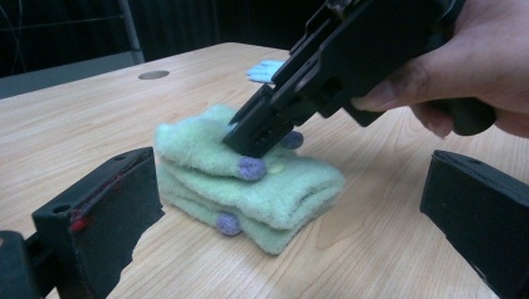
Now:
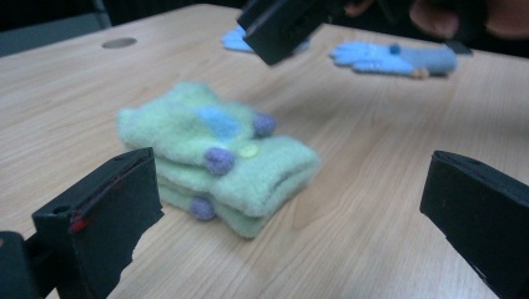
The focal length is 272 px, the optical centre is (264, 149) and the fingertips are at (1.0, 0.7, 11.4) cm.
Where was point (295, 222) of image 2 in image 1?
[319, 242]
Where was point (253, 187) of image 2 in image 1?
[280, 199]
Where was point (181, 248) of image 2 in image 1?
[206, 262]
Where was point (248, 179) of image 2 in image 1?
[274, 192]
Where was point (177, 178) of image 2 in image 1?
[206, 192]
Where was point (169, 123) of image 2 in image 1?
[203, 138]
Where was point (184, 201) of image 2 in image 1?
[210, 216]
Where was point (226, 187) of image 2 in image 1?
[253, 200]
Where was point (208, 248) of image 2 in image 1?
[233, 263]
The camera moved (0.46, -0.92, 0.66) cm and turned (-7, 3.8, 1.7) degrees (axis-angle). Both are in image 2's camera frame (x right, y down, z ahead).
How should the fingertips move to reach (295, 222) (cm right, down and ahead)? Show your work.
In image 1: (319, 242)
Lens distortion: small
Corrected for the turn = (319, 242) rotated by (7, -3.8, -1.7) degrees = (301, 204)
Shift in y = 204 − 222 = -18 px
Pixels from centre = 204 − 149 = 55 px
Depth = (focal length × move down − pixels from centre × move ahead) / shift = (272 × (-0.92) − 55 × 0.66) / (-18) = (-250.24 − 36.3) / (-18) = -286.54 / (-18) = 15.9 cm
Right of the camera = (x − centre x) × depth / focal length = (295 − 264) × 15.9 / 272 = 1.8 cm
Down from the camera = (y − centre y) × depth / focal length = (222 − 149) × 15.9 / 272 = 4.3 cm
Offset = (right, down, depth) − fingertips = (1.8, 4.3, 15.9) − (1.0, 0.7, 11.4) = (0.8, 3.6, 4.5) cm
Would closing now pinch that exact spot? no
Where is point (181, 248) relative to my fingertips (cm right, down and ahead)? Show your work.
In image 1: (206, 262)
Lens distortion: small
Corrected for the turn = (206, 262) rotated by (7, -3.8, -1.7) degrees = (193, 228)
Shift in y = 228 − 248 = -20 px
Pixels from centre = 228 − 149 = 79 px
Depth = (focal length × move down − pixels from centre × move ahead) / shift = (272 × (-0.92) − 79 × 0.66) / (-20) = (-250.24 − 52.14) / (-20) = -302.38 / (-20) = 15.1 cm
Right of the camera = (x − centre x) × depth / focal length = (181 − 264) × 15.1 / 272 = -4.6 cm
Down from the camera = (y − centre y) × depth / focal length = (248 − 149) × 15.1 / 272 = 5.5 cm
Offset = (right, down, depth) − fingertips = (-4.6, 5.5, 15.1) − (1.0, 0.7, 11.4) = (-5.6, 4.8, 3.7) cm
Would closing now pinch that exact spot? no
